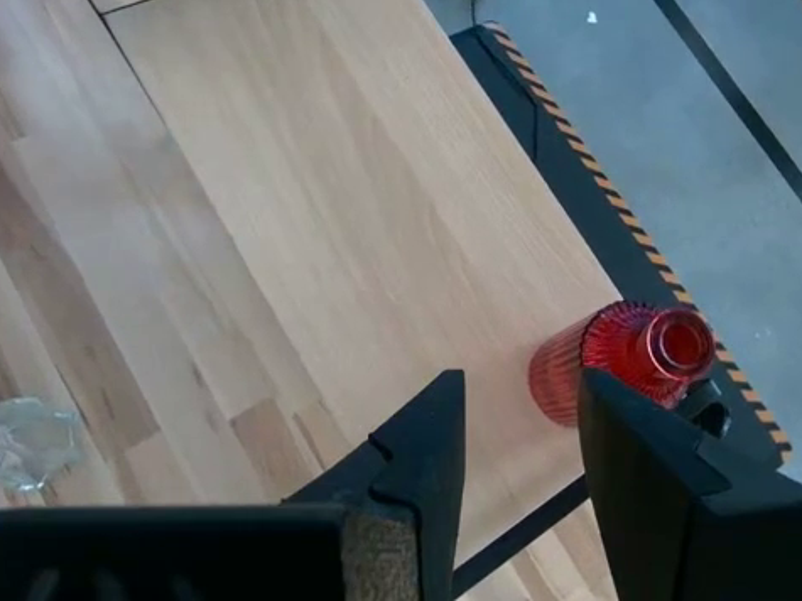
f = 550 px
If the gripper were to line up with the ribbed red vase seen at <649, 345>, would it shift left or right? Answer: Should be right.
if the hand moves 0.19 m straight ahead, does it still fall short of the ribbed red vase seen at <649, 345>
Reply YES or NO. Answer: NO
